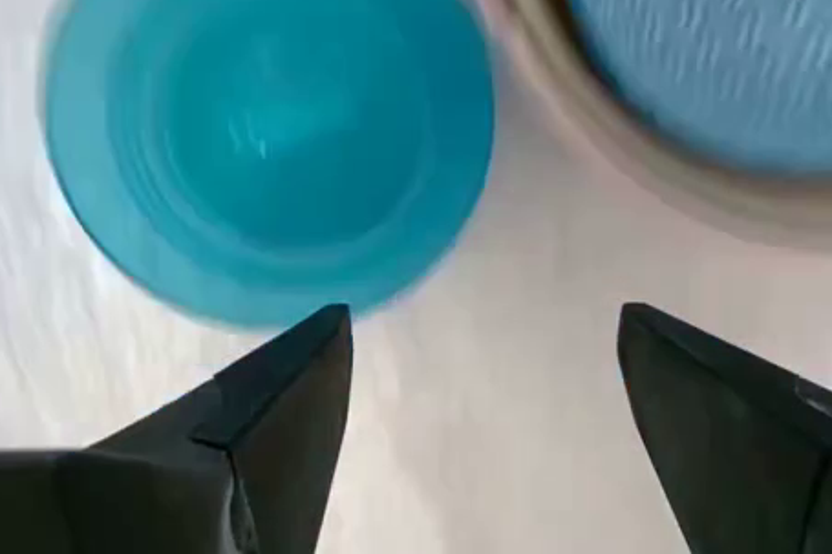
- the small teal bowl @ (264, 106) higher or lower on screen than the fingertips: higher
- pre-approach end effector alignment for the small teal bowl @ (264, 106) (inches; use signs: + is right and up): [-2.4, 1.2]
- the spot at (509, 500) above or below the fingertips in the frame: below
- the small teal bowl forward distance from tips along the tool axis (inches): 3.2
